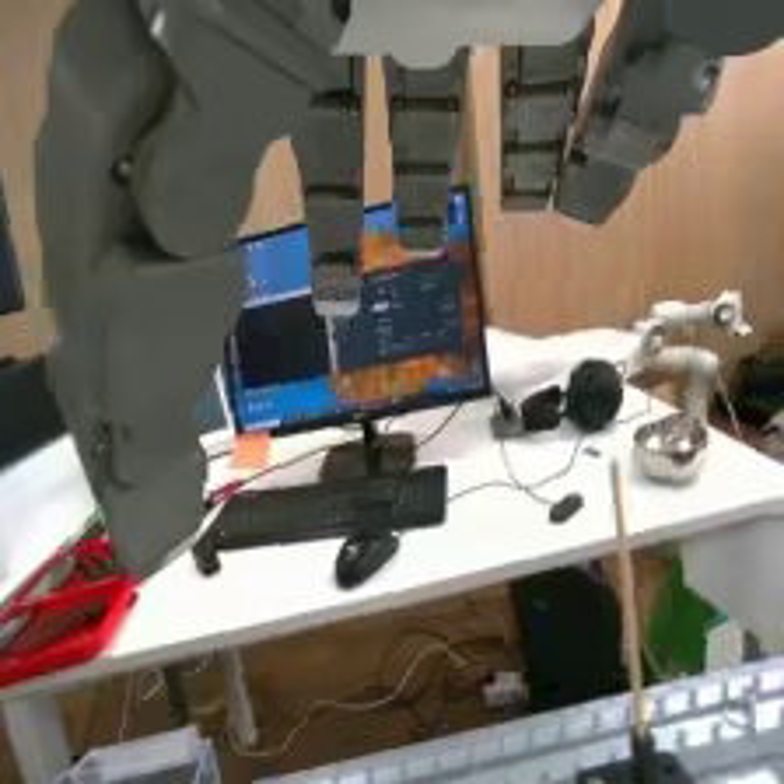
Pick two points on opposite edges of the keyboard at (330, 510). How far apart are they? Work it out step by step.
Physical size ≈ 43.6 cm
Endpoints: (204, 537), (444, 487)
Size in pixels = √((444 − 204)² + (537 − 487)²) = 245 px
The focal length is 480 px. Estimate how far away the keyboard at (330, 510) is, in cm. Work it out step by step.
Depth = focal length × physical size / size in pixels = 480 × 43.6 / 245 = 85.4 cm
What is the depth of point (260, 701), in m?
1.597
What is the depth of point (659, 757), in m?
0.316
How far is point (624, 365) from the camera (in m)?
1.063
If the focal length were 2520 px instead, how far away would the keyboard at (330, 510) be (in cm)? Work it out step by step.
Depth = focal length × physical size / size in pixels = 2520 × 43.6 / 245 = 448.5 cm
